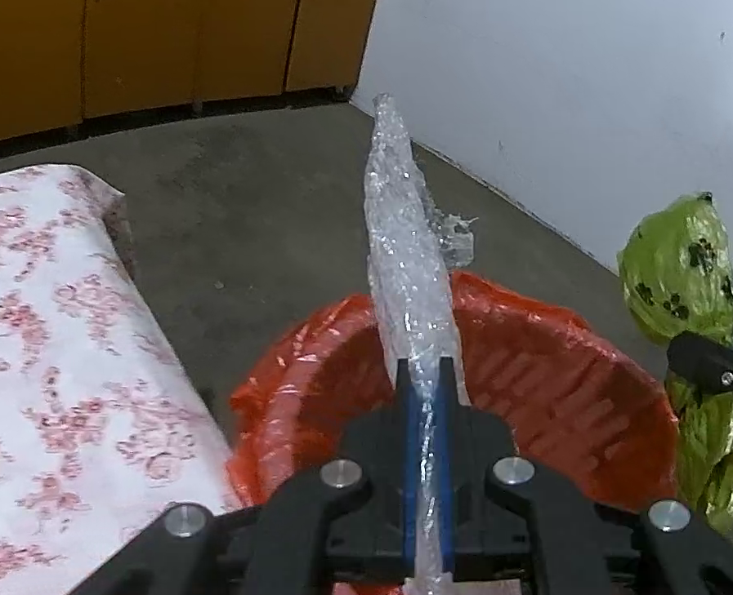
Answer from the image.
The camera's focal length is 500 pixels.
Please report the distance between the lens and point (555, 343). Use inches.
=> 14.0
In this picture, how far from the camera is point (15, 274) in inches?
=> 11.2
Using depth, how far is point (175, 399) from point (155, 415) in inches?
=> 0.7
Is point (175, 399) nearer the camera than point (51, 86), or is it the reverse?
=> point (175, 399)
